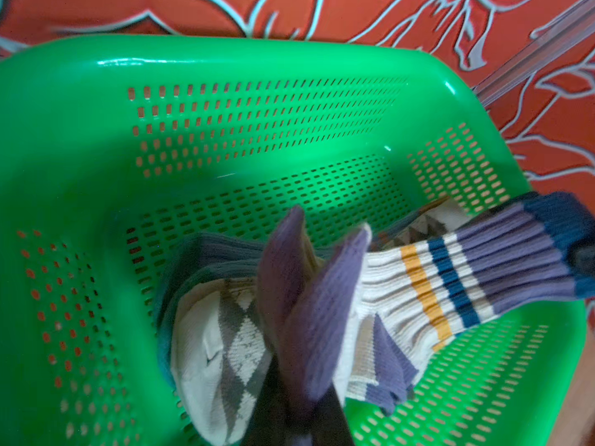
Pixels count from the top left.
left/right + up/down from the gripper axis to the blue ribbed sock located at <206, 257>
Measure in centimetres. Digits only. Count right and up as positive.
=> (-6.0, -2.4)
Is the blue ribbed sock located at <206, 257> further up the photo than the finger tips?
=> yes
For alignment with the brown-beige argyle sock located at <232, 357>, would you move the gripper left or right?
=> left
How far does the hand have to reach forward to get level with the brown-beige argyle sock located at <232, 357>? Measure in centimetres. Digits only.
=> 4.2
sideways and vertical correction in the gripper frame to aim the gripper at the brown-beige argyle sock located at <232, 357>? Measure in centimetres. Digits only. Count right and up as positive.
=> (-3.5, -5.1)
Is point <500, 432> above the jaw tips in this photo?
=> no
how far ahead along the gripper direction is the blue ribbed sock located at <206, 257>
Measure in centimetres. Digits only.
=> 9.2
